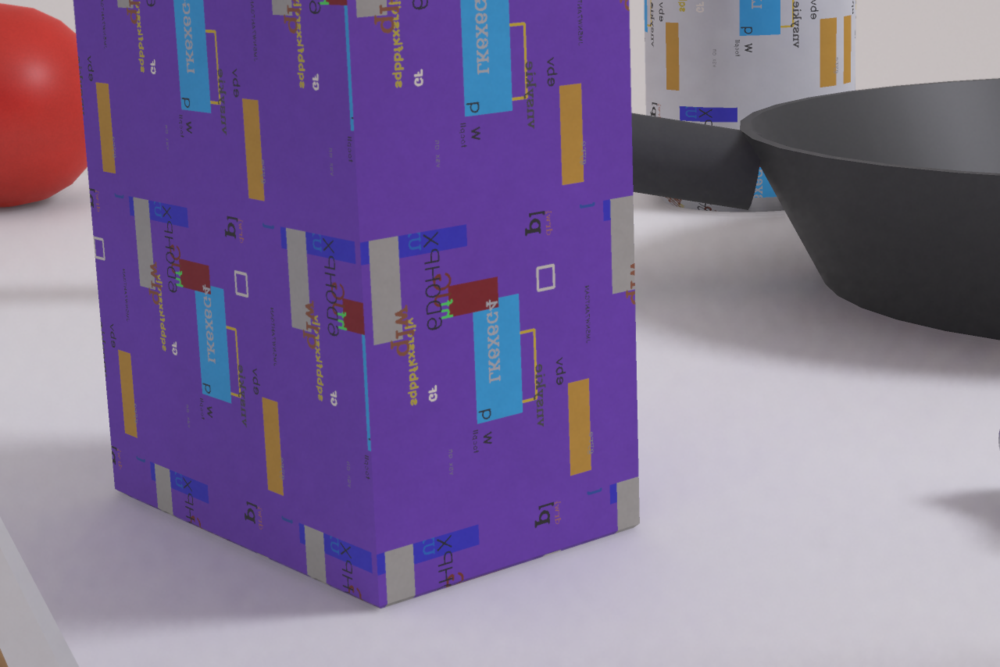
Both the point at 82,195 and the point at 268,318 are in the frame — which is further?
the point at 82,195

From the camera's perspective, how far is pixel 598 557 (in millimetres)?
328

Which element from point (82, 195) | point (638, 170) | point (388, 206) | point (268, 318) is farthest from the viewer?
point (82, 195)

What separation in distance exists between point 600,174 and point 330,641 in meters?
0.091

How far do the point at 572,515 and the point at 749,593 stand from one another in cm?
3.7

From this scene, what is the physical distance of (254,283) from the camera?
32.0 centimetres

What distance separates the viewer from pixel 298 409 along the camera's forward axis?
31.6 centimetres

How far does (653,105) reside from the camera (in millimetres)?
679

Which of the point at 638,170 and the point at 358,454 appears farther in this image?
the point at 638,170

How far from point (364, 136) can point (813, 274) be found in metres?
0.290

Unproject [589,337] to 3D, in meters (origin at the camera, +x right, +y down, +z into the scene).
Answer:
(0.015, 0.001, 0.327)

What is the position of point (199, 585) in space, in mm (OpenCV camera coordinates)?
(-51, 43, 322)

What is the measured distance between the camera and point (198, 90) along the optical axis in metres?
0.323

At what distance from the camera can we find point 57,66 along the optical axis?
70.9 cm

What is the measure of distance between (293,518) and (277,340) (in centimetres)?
3.1

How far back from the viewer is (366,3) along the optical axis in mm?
287

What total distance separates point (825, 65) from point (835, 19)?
16 millimetres

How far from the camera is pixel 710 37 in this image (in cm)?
65.1

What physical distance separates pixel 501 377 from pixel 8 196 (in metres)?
0.448

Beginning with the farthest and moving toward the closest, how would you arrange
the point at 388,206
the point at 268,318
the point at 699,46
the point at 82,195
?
the point at 82,195 → the point at 699,46 → the point at 268,318 → the point at 388,206

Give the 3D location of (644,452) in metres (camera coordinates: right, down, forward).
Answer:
(0.029, 0.024, 0.388)

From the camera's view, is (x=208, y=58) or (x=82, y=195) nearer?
(x=208, y=58)

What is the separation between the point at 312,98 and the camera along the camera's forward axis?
29.7 centimetres
